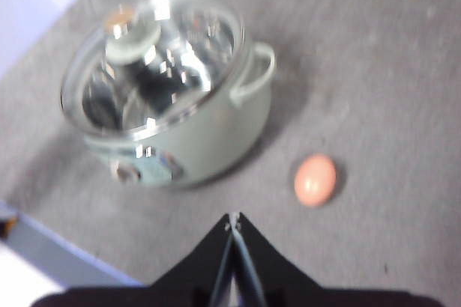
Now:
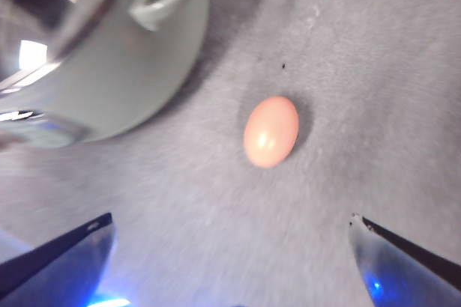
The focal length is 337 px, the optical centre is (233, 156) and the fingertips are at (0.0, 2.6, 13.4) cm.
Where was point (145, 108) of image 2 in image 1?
[222, 161]
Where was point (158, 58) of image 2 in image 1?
[238, 127]
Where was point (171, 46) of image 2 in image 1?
[246, 121]
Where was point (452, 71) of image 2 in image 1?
[452, 145]
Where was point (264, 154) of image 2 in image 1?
[310, 195]
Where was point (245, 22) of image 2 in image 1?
[295, 114]
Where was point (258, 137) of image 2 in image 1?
[305, 182]
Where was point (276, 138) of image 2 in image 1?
[319, 182]
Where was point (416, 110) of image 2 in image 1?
[427, 171]
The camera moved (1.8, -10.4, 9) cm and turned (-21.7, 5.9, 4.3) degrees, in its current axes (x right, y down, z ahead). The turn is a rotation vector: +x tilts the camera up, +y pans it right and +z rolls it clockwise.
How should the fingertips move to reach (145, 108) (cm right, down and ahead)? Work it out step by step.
In image 1: (222, 161)
Lens distortion: small
Corrected for the turn = (222, 161) rotated by (21.7, -5.9, -4.3) degrees = (180, 29)
Parallax in y = 29 - 108 = -79 px
Pixels from centre = 29 - 156 = -127 px
Depth = (focal length * move down - pixels from centre * move ahead) / parallax = (337 * (-10.4) - (-127) * 9) / (-79) = (-3504.8 - (-1143)) / (-79) = -2361.8 / (-79) = 29.9 cm
Right of the camera = (x - centre x) * depth / focal length = (145 - 233) * 29.9 / 337 = -7.8 cm
Down from the camera = (y - centre y) * depth / focal length = (108 - 156) * 29.9 / 337 = -4.3 cm
Offset = (right, down, depth) - fingertips = (-7.8, -4.3, 29.9) - (0.0, 2.6, 13.4) = (-7.8, -6.9, 16.5) cm
Between the fingers? no
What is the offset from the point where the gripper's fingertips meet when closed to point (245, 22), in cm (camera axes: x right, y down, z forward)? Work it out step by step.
In image 1: (295, 114)
Lens distortion: small
Corrected for the turn = (295, 114) rotated by (21.7, -5.9, -4.3) degrees = (256, -32)
Parallax in y = -32 - 22 = -54 px
Pixels from centre = -32 - 156 = -188 px
Depth = (focal length * move down - pixels from centre * move ahead) / parallax = (337 * (-10.4) - (-188) * 9) / (-54) = (-3504.8 - (-1692)) / (-54) = -1812.8 / (-54) = 33.6 cm
Right of the camera = (x - centre x) * depth / focal length = (245 - 233) * 33.6 / 337 = 1.2 cm
Down from the camera = (y - centre y) * depth / focal length = (22 - 156) * 33.6 / 337 = -13.4 cm
Offset = (right, down, depth) - fingertips = (1.2, -13.4, 33.6) - (0.0, 2.6, 13.4) = (1.2, -16.0, 20.2) cm
Between the fingers? no
